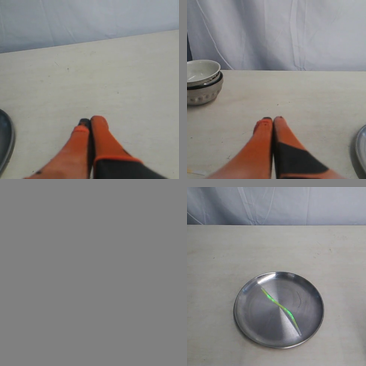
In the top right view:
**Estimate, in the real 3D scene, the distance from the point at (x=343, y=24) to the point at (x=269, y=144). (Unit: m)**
0.731 m or so.

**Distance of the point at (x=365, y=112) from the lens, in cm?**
Somewhere near 50.6 cm.

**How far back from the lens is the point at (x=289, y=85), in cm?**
It's 61.8 cm away.

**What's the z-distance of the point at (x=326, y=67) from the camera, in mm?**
Looks like 792 mm.

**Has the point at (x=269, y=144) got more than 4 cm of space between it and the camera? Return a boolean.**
True

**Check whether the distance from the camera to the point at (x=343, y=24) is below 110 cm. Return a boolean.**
True

